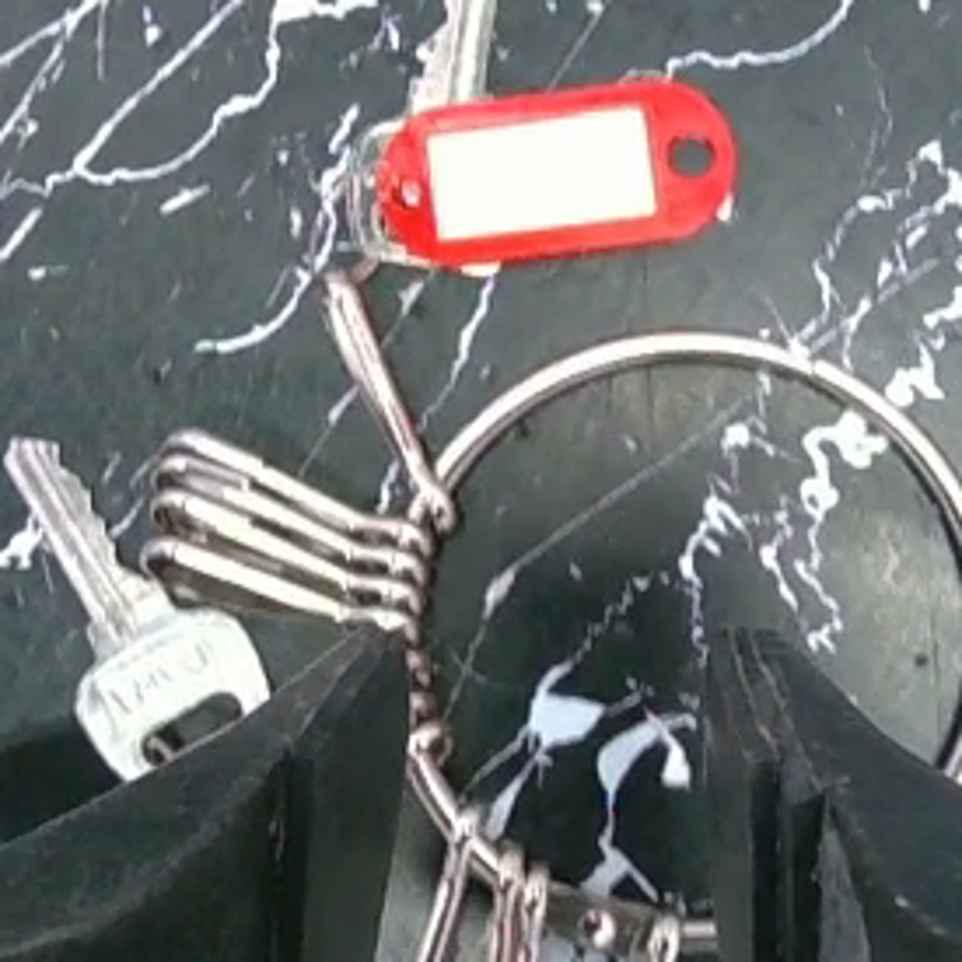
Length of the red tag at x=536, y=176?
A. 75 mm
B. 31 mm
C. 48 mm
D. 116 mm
C. 48 mm
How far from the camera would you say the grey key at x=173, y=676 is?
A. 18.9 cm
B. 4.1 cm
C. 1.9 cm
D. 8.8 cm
A. 18.9 cm
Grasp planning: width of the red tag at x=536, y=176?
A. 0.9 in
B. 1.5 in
A. 0.9 in
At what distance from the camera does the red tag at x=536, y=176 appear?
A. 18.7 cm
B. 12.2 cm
A. 18.7 cm
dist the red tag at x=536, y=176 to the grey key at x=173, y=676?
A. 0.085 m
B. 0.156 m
A. 0.085 m
